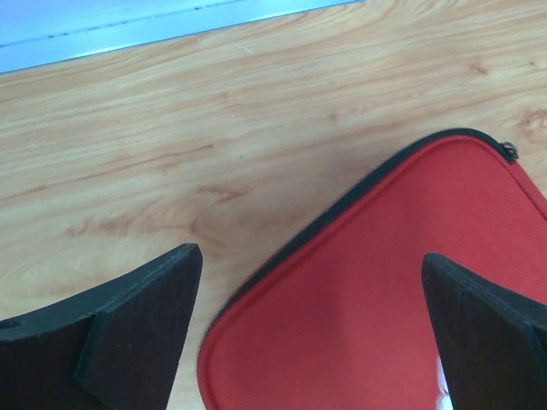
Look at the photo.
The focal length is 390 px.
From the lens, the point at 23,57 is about 317 millimetres away.
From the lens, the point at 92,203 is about 302 millimetres away.
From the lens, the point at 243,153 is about 315 millimetres away.
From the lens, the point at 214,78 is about 324 millimetres away.
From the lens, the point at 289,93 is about 326 millimetres away.
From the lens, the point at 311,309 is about 203 millimetres away.
